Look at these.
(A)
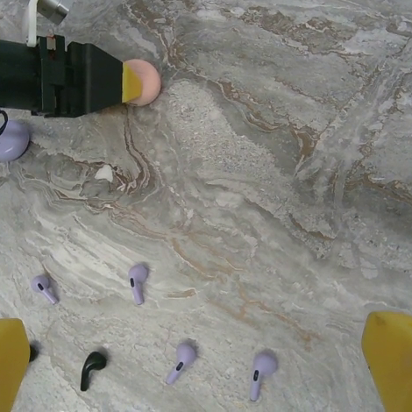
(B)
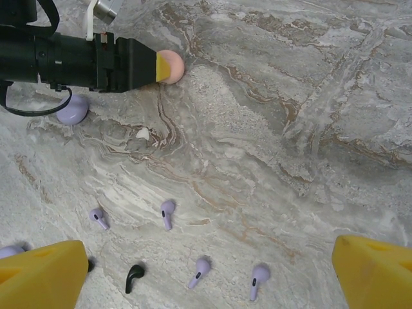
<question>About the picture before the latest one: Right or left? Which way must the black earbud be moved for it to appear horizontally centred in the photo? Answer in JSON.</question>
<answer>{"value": "right"}</answer>
